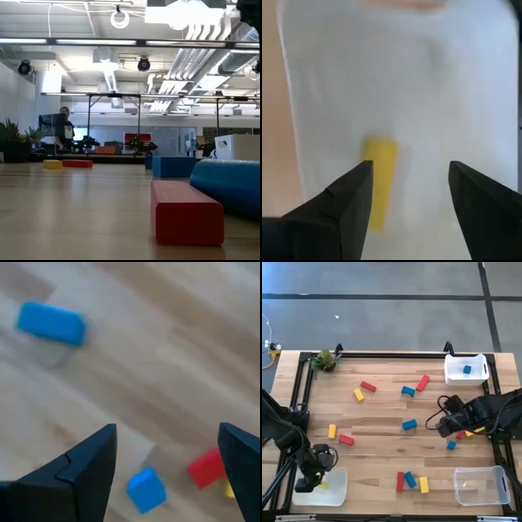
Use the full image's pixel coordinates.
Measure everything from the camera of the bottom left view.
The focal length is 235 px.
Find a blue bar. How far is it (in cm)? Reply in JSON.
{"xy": [51, 322], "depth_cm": 24.0}
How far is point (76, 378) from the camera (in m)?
0.269
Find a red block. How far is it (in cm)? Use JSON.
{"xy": [206, 468], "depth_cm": 25.0}
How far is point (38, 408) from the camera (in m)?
0.268
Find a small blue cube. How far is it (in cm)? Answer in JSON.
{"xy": [145, 489], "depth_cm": 23.4}
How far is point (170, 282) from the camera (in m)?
0.273
